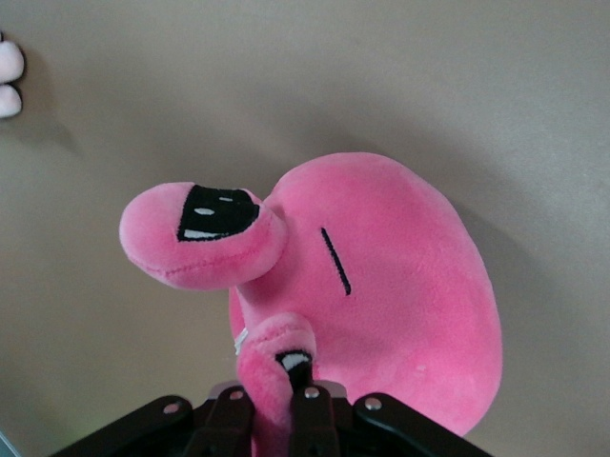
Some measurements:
nearer the camera, the point at (50, 268) or the point at (171, 163): The point at (171, 163).
the point at (222, 181) vs the point at (494, 351) farther: The point at (222, 181).
the point at (111, 66) z-depth: 0.41 metres.
the point at (333, 320) vs the point at (164, 312) closest: The point at (333, 320).
